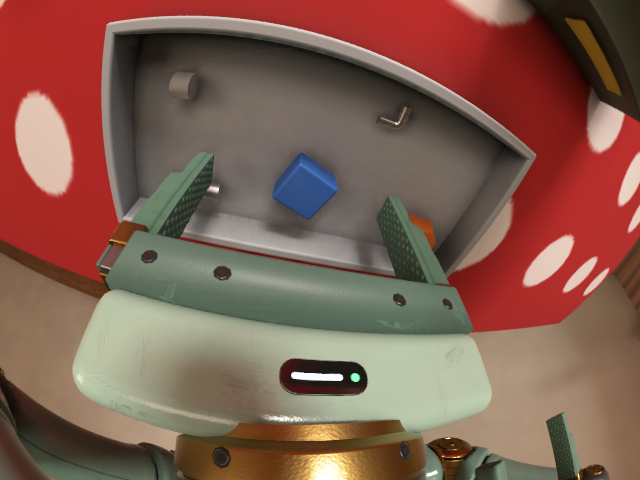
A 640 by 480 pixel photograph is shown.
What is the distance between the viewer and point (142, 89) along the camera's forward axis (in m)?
0.107

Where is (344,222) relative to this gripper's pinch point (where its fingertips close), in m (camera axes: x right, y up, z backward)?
(0.031, -0.019, -0.040)

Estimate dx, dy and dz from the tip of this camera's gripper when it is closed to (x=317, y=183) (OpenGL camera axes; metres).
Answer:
(0.010, 0.000, 0.006)

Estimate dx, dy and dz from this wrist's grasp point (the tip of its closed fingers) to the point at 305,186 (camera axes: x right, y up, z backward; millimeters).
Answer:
(3, -1, 5)

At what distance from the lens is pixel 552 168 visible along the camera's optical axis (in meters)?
0.161

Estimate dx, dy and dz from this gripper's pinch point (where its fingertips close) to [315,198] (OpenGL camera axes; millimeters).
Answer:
(9, -7, -1)

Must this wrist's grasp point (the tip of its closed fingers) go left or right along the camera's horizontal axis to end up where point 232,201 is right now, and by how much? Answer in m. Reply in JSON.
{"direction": "left", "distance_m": 0.052}

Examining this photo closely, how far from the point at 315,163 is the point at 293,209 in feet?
0.106

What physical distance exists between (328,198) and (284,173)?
0.106 feet

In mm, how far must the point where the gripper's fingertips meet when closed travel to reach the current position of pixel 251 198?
43

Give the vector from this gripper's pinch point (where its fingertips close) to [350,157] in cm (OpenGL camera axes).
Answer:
(3.1, 2.1, -0.4)

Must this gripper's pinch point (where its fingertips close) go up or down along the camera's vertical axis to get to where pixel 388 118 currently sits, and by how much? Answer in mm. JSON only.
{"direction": "up", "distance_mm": 40}

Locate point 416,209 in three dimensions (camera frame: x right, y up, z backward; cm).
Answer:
(7.6, 2.4, -18.3)

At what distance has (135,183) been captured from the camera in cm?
14.7

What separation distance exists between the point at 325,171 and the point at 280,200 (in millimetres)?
34

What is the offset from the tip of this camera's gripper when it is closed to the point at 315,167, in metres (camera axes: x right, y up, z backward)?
(0.009, 0.011, 0.004)

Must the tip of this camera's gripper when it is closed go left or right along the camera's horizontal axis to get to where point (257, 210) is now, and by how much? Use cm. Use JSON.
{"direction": "left", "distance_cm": 3.4}

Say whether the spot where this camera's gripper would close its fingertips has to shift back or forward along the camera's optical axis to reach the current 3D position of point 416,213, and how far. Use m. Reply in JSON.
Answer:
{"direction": "forward", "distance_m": 0.037}

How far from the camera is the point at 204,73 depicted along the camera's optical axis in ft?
0.357

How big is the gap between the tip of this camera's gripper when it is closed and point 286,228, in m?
0.046
